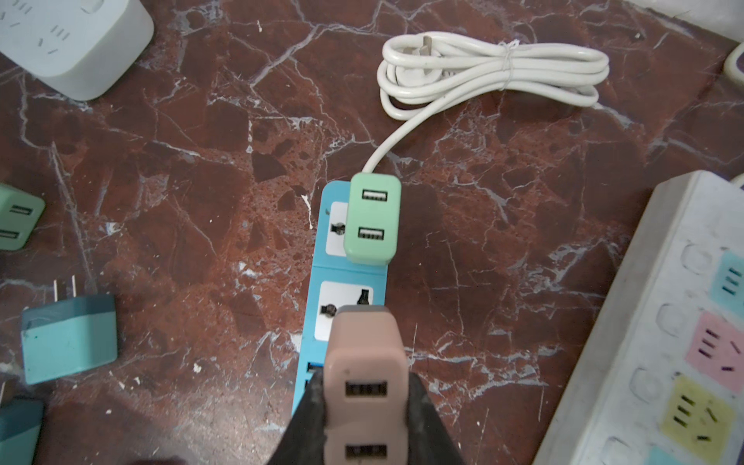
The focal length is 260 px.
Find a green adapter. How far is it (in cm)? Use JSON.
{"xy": [373, 214], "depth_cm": 12.8}
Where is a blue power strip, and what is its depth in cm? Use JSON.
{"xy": [339, 278], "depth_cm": 16.8}
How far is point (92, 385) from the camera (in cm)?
18.7
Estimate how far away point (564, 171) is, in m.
0.21
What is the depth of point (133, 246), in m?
0.20
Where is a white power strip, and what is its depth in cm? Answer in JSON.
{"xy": [652, 404], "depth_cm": 15.5}
